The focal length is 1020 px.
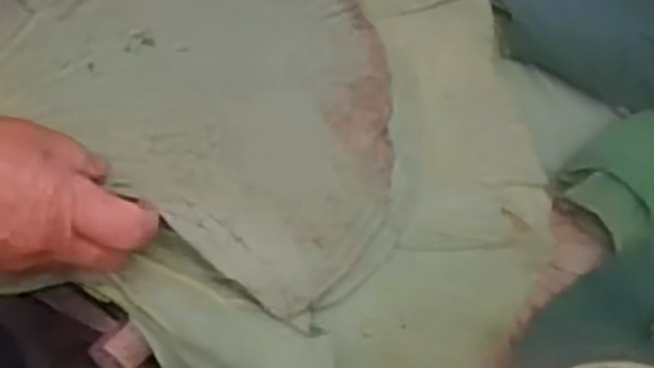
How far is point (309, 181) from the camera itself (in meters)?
0.604

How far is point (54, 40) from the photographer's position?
0.686 metres

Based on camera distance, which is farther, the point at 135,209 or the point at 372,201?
the point at 372,201

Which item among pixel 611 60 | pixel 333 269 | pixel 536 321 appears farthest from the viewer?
pixel 611 60

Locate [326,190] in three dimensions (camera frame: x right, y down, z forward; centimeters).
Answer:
(0.0, 0.4, 60.3)

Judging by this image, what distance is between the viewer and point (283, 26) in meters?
0.676

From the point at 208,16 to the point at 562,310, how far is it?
376 millimetres

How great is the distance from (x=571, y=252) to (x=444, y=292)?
28.6 cm

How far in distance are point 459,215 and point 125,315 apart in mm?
204

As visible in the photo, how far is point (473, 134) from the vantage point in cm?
65.5

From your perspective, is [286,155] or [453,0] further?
[453,0]

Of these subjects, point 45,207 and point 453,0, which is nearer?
point 45,207

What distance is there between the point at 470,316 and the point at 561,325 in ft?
0.737

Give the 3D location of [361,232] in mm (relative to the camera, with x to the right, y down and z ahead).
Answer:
(20, 28, 596)

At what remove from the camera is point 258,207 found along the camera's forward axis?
57.9cm

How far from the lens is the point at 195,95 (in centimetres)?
64.5

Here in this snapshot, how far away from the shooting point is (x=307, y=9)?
67.9 centimetres

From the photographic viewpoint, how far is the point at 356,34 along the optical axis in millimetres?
667

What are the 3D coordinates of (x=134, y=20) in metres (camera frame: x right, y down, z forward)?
(-0.126, -0.109, 0.699)

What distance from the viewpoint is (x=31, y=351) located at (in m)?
0.844

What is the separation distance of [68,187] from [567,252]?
19.17 inches

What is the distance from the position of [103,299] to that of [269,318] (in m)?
0.095

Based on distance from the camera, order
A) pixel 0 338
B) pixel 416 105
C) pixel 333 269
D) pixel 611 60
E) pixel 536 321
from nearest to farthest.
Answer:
pixel 0 338 < pixel 333 269 < pixel 416 105 < pixel 536 321 < pixel 611 60
